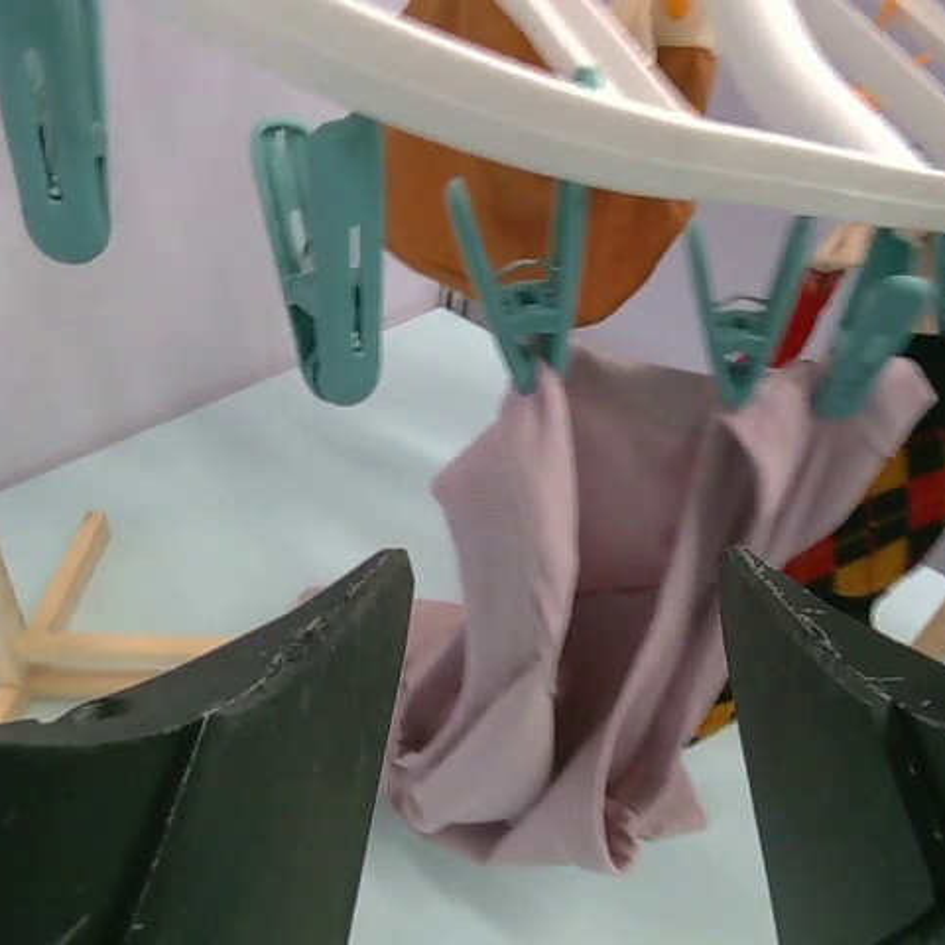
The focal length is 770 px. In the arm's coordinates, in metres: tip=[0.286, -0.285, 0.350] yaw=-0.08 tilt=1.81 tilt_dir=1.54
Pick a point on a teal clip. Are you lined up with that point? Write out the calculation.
Teal clip: pixel (42, 40)
Where the gripper would land if it went straight down: below the image
Gap right in the image ≈ -0.136 m
Gap up in the image ≈ 0.099 m
Image right, in the arm's axes = (cos(yaw), sin(yaw)) = (cos(-0.08), sin(-0.08)) = (0.997, -0.080)
Image up, in the arm's axes = (-sin(yaw), cos(yaw)) = (0.080, 0.997)
Move = gap right * image right + gap up * image up = -0.136 * (0.997, -0.080) + 0.099 * (0.080, 0.997) = (-0.128, 0.110) m
Target = tip + move = (0.286, -0.285) + (-0.128, 0.110) = (0.158, -0.175) m
Distance to move = sqrt((-0.128)^2 + 0.110^2) = 0.169 m
Lined up (within 0.02 m)? 0.169 >= 0.02, so no
